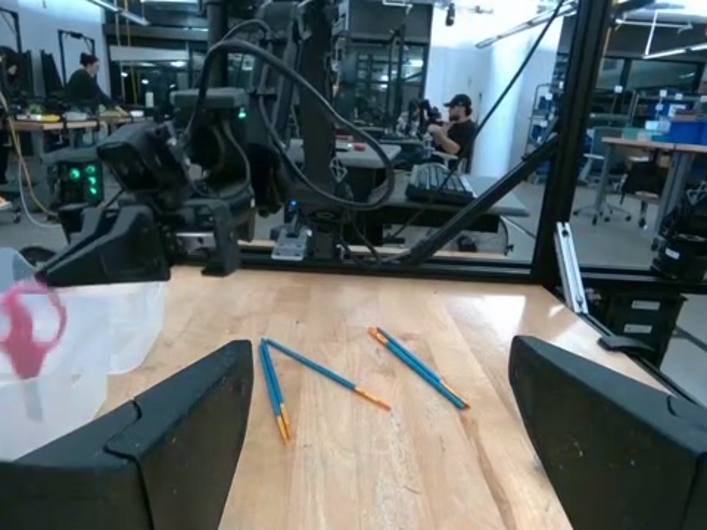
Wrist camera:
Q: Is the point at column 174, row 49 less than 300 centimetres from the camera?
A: Nope.
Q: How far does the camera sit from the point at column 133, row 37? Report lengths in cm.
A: 505 centimetres.
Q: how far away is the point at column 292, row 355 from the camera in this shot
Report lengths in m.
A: 0.50 metres.
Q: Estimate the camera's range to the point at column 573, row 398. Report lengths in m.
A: 0.08 metres.
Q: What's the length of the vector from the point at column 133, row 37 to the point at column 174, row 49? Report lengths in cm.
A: 44 centimetres.
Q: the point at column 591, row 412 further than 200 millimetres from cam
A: Nope.
